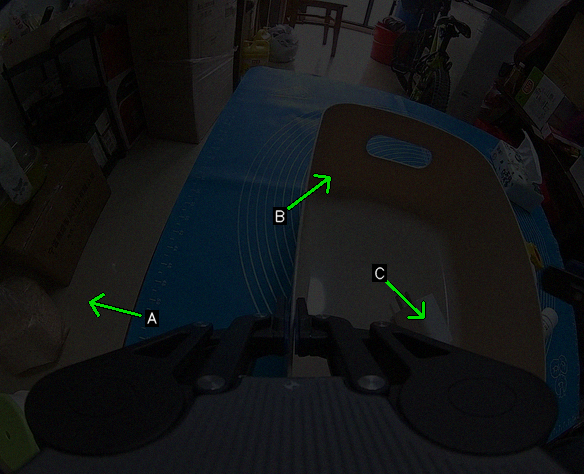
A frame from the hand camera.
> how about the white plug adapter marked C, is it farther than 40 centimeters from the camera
No
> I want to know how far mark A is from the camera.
60.7 centimeters
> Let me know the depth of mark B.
30.8 centimeters
